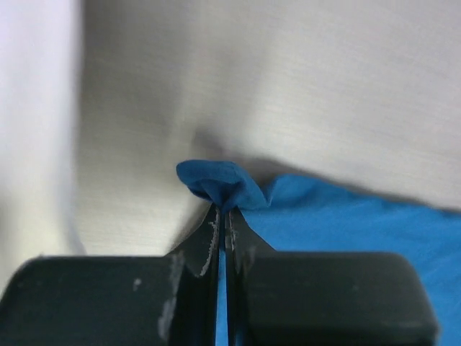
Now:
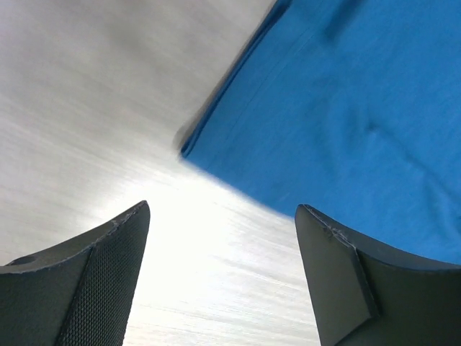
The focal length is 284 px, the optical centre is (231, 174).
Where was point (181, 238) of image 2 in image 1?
out of view
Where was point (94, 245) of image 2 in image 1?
on the gripper
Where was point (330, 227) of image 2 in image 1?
on the gripper
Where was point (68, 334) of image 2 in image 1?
on the gripper
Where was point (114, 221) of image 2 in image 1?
on the gripper
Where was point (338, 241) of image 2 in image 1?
on the gripper
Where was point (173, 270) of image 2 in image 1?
out of view
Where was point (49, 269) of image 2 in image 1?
on the gripper
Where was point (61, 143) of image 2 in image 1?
out of view
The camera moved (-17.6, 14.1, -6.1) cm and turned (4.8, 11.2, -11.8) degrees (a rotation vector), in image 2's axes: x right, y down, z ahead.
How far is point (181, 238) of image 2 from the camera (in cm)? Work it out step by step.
Match in image 1: out of view, so can't triangulate
Estimated depth: about 23.4 cm
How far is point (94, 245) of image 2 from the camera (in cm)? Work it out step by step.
Match in image 1: it moves with the camera, so can't triangulate
Estimated depth: about 8.8 cm
